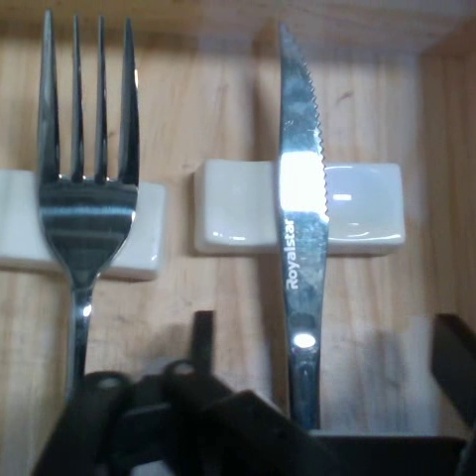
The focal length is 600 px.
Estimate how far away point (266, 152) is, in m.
0.225
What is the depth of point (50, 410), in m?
0.197
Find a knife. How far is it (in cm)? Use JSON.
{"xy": [302, 202], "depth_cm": 20.3}
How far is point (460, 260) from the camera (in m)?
0.221
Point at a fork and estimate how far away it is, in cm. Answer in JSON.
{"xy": [86, 213], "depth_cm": 19.0}
